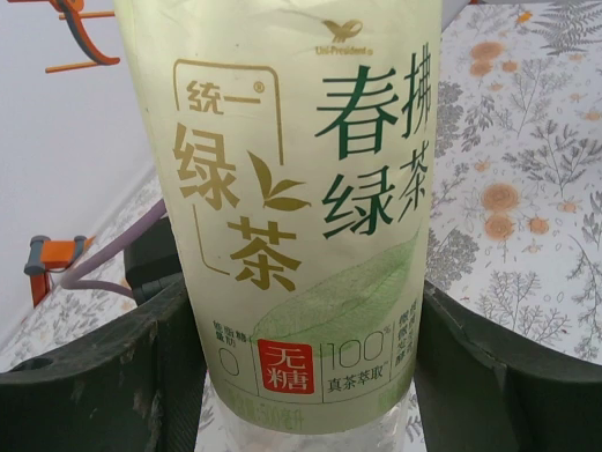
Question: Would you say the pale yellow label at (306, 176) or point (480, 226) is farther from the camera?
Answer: point (480, 226)

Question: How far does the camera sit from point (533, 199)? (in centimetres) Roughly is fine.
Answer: 49

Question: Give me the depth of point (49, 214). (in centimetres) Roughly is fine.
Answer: 71

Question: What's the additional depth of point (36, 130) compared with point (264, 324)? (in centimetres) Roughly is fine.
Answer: 57

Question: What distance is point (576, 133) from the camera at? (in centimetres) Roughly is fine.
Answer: 52

